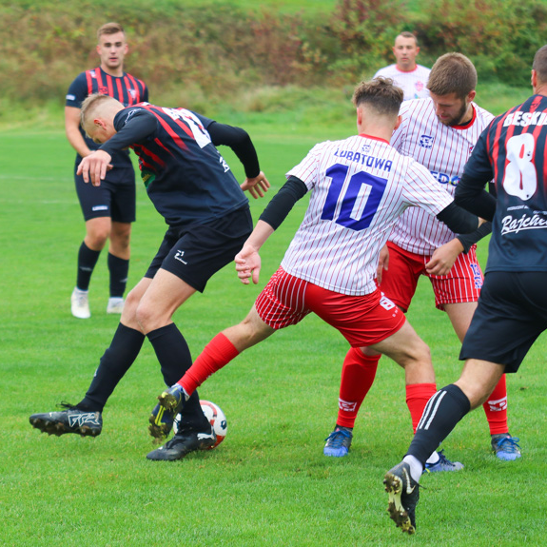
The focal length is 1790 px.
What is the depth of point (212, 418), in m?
10.250
